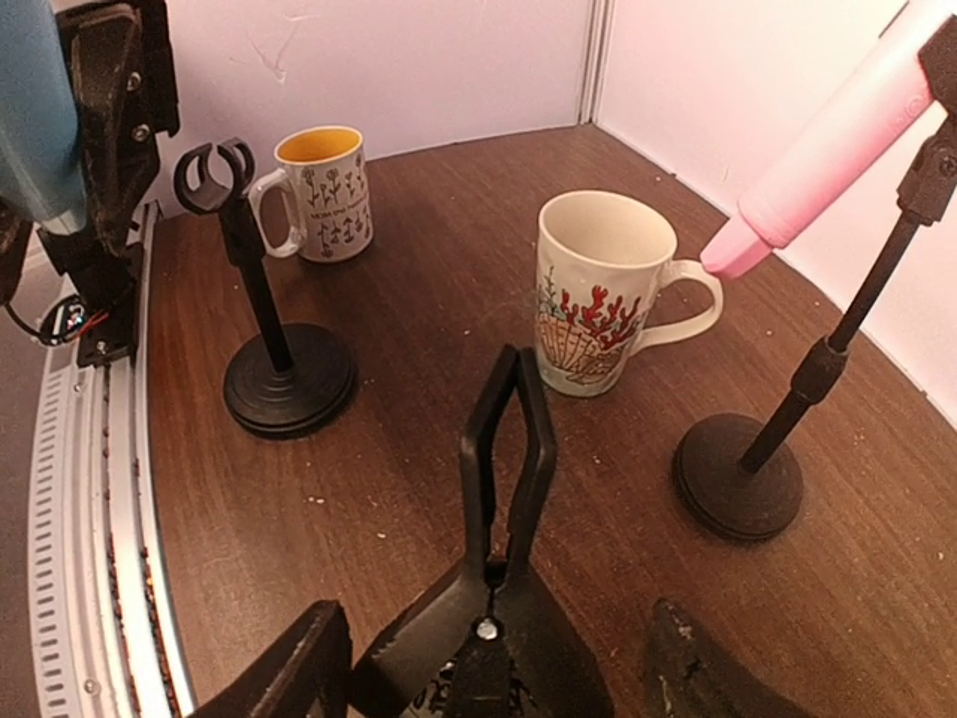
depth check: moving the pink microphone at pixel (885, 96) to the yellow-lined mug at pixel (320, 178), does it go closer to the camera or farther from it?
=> Farther
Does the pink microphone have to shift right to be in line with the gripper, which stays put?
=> No
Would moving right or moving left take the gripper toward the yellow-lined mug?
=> Left
